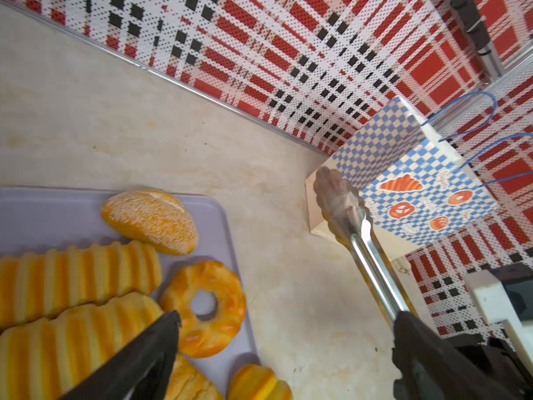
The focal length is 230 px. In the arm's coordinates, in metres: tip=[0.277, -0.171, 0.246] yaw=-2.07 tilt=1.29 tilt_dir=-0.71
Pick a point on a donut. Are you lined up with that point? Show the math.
Donut: pixel (204, 307)
Where the gripper would land if lowered vertically: (151, 386)
Error right in the image ~ 0.035 m
Error up in the image ~ 0.077 m
Image right, in the arm's axes = (cos(yaw), sin(yaw)) = (cos(-2.07), sin(-2.07)) = (-0.479, -0.878)
Image up, in the arm's axes = (-sin(yaw), cos(yaw)) = (0.878, -0.479)
Move = error right * image right + error up * image up = 0.035 * (-0.479, -0.878) + 0.077 * (0.878, -0.479) = (0.051, -0.068) m
Goal = tip + move = (0.277, -0.171) + (0.051, -0.068) = (0.328, -0.239) m
Distance to move = sqrt(0.051**2 + (-0.068)**2) = 0.085 m
Lined up (within 0.02 m)? 0.085 >= 0.02, so no
